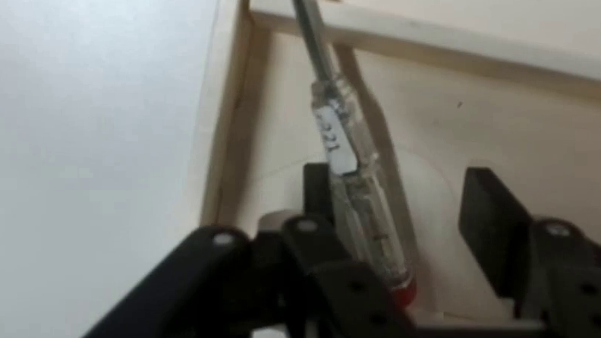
range to the point at x=588, y=44: 17 centimetres
range to the lengthwise divider at pixel x=492, y=47: 16 centimetres
range to the point at x=5, y=221: 19 centimetres
range to the point at x=421, y=115: 18 centimetres
